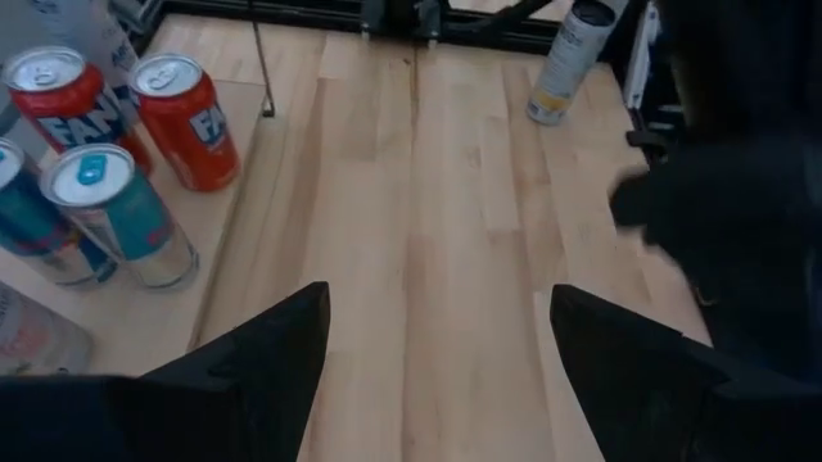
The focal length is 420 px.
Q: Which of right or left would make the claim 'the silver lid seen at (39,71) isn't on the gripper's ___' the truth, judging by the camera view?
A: Right.
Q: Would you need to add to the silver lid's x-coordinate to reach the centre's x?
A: Yes.
